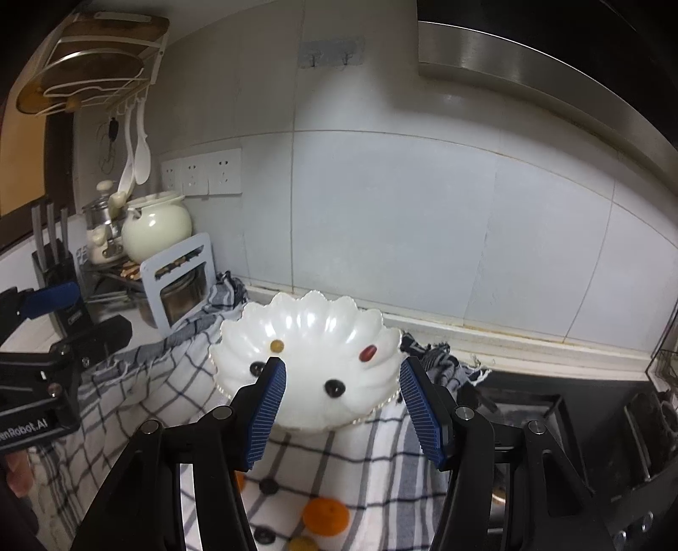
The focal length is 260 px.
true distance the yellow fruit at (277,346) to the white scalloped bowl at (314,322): 8 cm.
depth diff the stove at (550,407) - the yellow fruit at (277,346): -15 cm.
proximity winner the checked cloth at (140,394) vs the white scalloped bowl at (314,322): The checked cloth.
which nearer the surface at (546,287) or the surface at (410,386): The surface at (410,386).
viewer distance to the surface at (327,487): 24 cm.
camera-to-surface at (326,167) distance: 39 cm.
